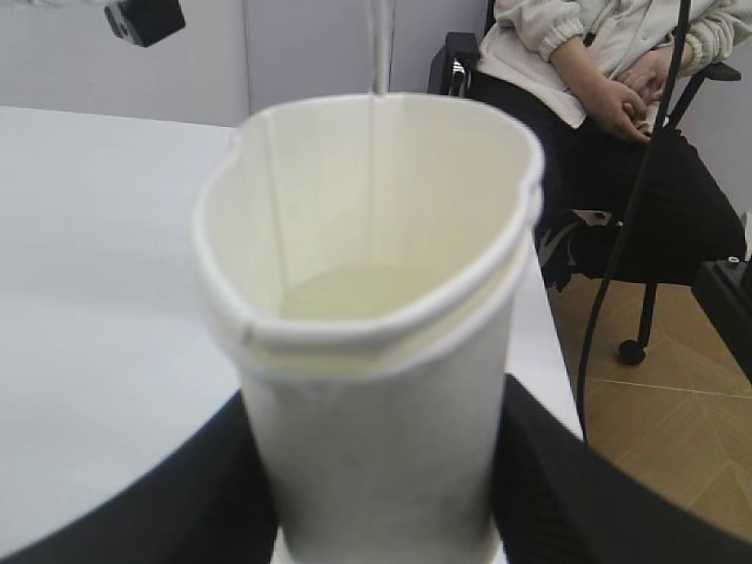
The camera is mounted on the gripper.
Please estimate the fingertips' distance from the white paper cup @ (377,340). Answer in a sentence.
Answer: From the end effector fingertips to the white paper cup @ (377,340) it is 54 mm.
